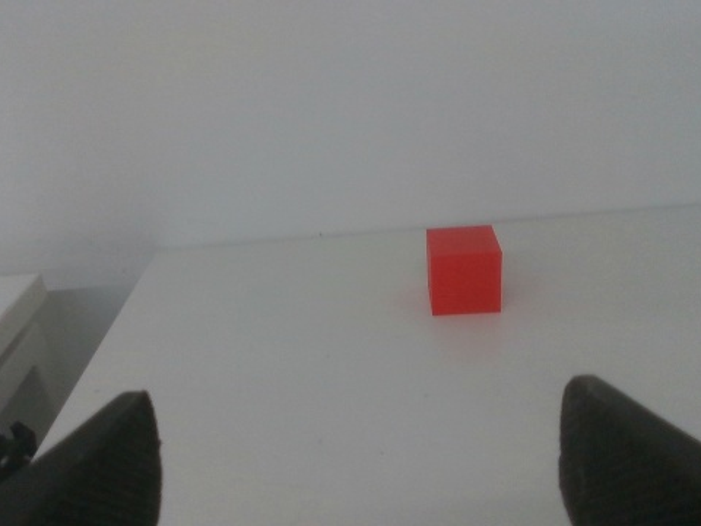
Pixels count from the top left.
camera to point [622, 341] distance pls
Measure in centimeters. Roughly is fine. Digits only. 46
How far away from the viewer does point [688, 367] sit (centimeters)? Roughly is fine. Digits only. 43
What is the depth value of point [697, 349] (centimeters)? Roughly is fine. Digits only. 44
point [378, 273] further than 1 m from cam No
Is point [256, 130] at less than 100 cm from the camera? Yes
